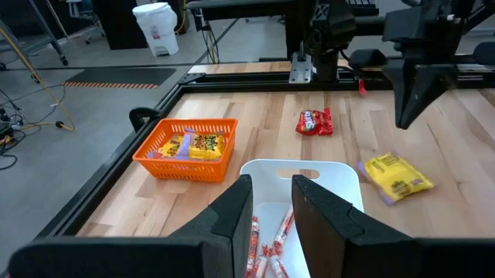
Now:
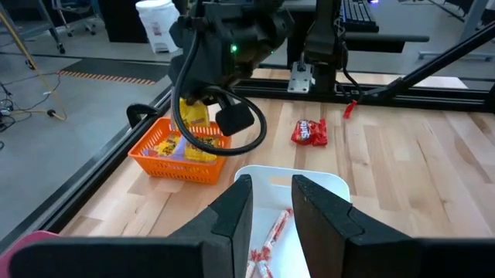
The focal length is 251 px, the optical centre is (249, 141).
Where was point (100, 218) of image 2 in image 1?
[111, 223]
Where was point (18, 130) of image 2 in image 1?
[29, 143]
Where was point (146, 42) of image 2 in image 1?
[146, 46]
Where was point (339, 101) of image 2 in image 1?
[343, 88]
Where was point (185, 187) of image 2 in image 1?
[192, 187]
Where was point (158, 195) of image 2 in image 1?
[166, 197]
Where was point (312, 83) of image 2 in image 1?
[314, 72]
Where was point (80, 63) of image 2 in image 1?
[84, 73]
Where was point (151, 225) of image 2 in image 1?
[161, 226]
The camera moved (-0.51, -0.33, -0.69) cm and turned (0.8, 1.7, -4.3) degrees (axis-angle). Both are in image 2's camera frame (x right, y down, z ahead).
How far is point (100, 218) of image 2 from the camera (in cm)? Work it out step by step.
Match in image 1: (111, 223)
Lens distortion: small
With the camera's turn undone = (111, 223) rotated by (-0.8, -1.7, 4.3) degrees = (94, 217)
Shift in x = 94 - 100 = -6 px, too small to triangulate
Depth ~ 37.2 cm
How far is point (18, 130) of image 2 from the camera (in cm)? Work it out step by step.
Match in image 1: (29, 143)
Lens distortion: small
With the camera's turn undone = (29, 143) rotated by (-0.8, -1.7, 4.3) degrees = (16, 129)
Shift in x = 16 - 18 = -2 px, too small to triangulate
Depth ~ 212.3 cm
